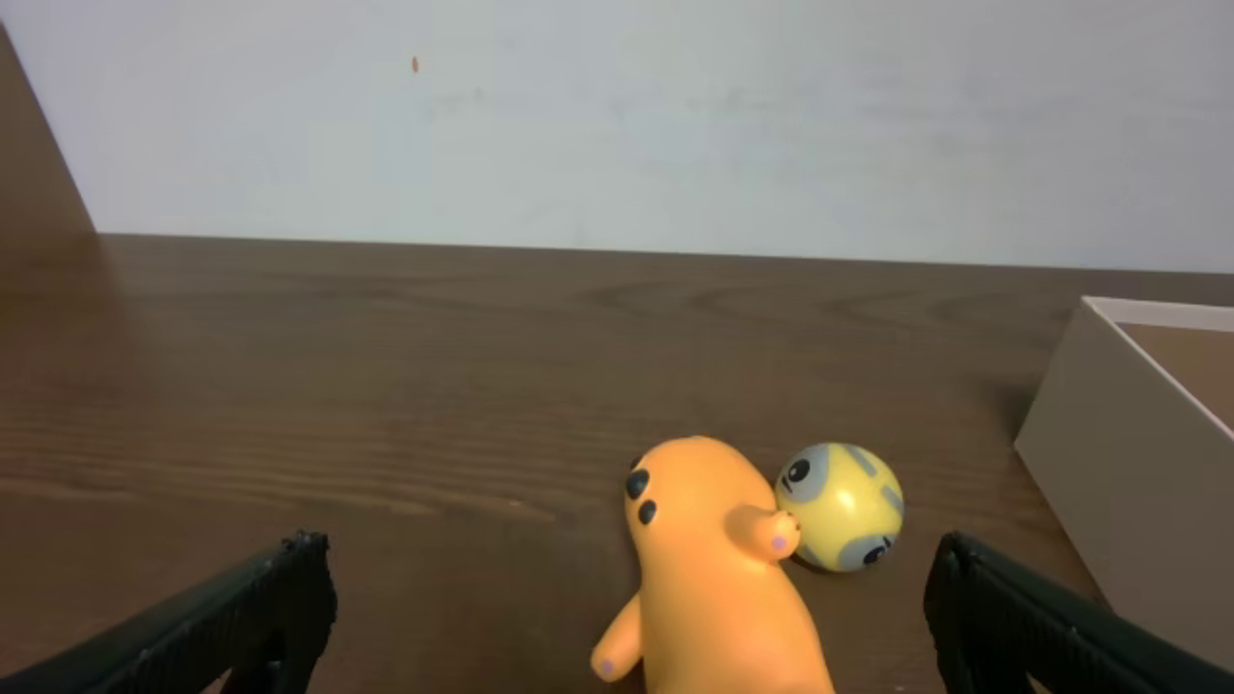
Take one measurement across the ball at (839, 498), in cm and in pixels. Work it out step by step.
Actual size: about 5.6 cm
Opposite edges: (821, 444), (864, 568)
Size in the image = sqrt((864 - 821)^2 + (568 - 444)^2) = 131 px
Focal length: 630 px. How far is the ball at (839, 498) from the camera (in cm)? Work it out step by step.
Depth = focal length * actual size / size in the image = 630 * 5.6 / 131 = 26.9 cm
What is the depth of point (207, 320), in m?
0.484
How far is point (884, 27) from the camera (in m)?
0.509
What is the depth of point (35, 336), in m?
0.459
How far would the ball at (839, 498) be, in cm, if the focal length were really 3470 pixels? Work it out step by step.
Depth = focal length * actual size / size in the image = 3470 * 5.6 / 131 = 148.3 cm
